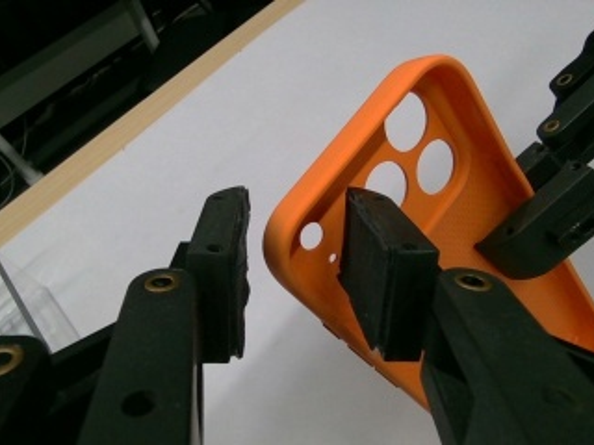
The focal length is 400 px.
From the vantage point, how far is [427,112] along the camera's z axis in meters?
0.124

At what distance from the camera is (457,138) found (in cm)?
12.8

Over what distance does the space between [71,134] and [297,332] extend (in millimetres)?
1842

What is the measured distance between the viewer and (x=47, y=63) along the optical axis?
56.79 inches

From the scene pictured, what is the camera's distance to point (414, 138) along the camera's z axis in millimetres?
356

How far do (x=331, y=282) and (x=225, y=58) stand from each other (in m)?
0.535

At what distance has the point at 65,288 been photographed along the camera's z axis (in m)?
0.331

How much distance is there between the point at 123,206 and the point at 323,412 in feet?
0.880

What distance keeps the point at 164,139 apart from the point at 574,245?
39.7cm

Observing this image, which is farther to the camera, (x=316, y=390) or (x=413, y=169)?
(x=316, y=390)

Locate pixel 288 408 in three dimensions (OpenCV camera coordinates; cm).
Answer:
(-0.5, 11.0, 23.6)

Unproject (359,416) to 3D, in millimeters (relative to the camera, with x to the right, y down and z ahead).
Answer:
(34, 109, 227)

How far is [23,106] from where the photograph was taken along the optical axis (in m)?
1.444

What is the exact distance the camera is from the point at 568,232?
0.128m

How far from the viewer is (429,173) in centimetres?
32.9

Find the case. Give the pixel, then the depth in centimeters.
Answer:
[437,212], 13.2 centimeters

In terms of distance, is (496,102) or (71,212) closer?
(496,102)

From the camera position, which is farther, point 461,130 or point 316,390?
point 316,390
